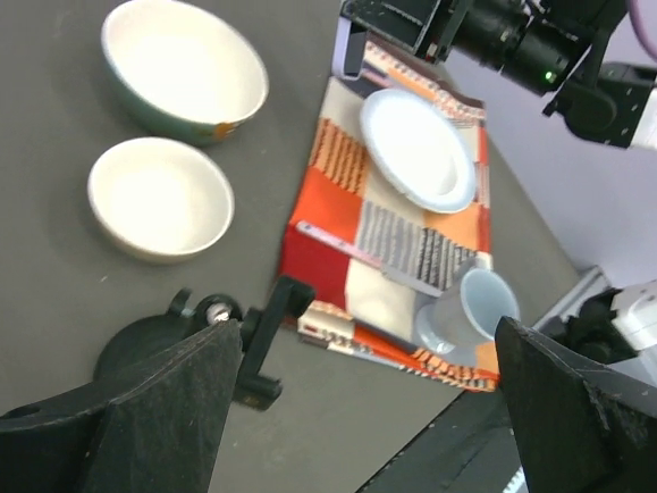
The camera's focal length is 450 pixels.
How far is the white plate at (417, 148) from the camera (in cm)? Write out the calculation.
True span ≈ 20.6 cm
Edge pixels: (369, 97), (468, 204)
Apparent span = sqrt((468 - 369)^2 + (204 - 97)^2) = 146 px
Distance from the camera = focal length * true span / apparent span = 450 * 20.6 / 146 = 63.5 cm
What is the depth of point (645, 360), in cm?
79.6
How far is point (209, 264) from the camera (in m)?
0.440
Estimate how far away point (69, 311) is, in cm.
36.0
